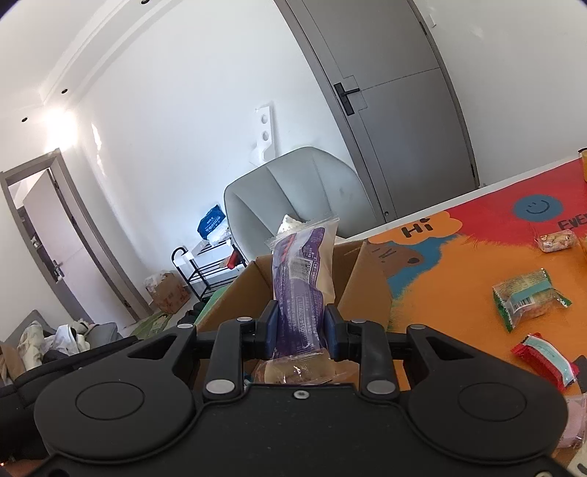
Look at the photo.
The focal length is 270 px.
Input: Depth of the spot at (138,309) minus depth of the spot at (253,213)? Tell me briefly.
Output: About 1.57m further away.
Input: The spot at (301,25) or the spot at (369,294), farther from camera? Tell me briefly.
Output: Farther: the spot at (301,25)
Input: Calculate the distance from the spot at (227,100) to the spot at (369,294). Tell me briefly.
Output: Around 1.86m, point to point.
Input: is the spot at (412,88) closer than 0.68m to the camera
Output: no
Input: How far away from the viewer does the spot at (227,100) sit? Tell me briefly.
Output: 1.67m from the camera.
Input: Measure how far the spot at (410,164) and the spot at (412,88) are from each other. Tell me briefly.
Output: Around 0.53m.
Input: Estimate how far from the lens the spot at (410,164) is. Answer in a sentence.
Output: It's about 1.72m away.
